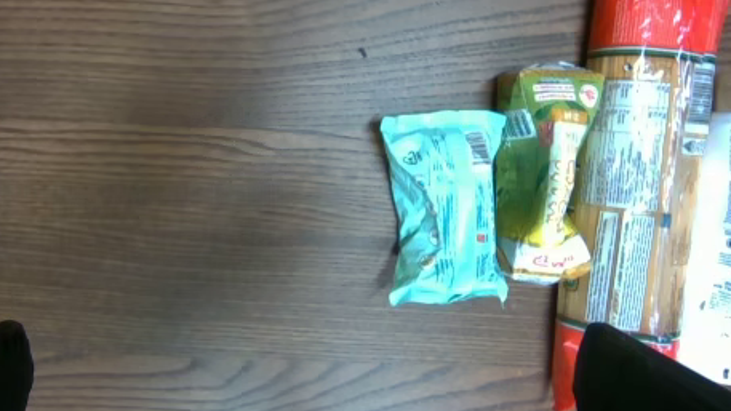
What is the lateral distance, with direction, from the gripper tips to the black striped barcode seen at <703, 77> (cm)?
25.8 to the right
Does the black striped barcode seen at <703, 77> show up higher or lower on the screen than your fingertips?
higher
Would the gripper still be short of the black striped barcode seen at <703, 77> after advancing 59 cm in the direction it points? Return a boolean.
false
